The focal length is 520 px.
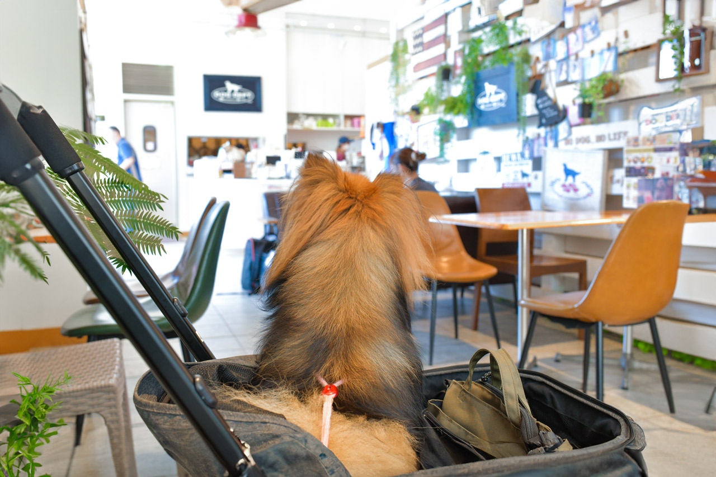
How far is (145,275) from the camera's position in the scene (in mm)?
901

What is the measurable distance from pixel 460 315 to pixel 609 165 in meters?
1.86

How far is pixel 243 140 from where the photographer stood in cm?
1100

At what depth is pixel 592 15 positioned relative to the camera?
15.3 feet

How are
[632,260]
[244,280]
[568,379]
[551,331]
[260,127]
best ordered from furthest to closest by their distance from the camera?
[260,127] > [244,280] > [551,331] > [568,379] > [632,260]

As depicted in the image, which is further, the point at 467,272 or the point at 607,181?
the point at 607,181

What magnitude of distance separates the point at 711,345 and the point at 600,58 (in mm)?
2660

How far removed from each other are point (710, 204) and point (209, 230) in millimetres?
3403

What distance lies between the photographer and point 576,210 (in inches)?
180

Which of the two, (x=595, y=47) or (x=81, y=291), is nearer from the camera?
(x=81, y=291)

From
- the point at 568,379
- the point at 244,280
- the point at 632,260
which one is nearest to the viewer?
the point at 632,260

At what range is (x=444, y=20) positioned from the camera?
6891 mm

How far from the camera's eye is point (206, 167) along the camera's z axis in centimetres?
771

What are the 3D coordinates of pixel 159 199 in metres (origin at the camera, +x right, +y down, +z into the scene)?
(-0.49, -0.10, 1.28)

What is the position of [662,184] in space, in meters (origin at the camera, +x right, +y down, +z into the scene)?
(2.31, -0.41, 3.97)

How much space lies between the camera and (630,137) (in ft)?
13.8

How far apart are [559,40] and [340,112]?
717 cm

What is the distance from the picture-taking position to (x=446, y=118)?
688cm

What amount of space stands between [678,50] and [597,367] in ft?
9.19

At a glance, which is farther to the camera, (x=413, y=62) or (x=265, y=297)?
(x=413, y=62)

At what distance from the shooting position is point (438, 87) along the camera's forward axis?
272 inches

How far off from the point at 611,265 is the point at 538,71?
3.86 metres

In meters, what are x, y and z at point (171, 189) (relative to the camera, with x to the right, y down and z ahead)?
(-3.76, -0.98, 10.55)
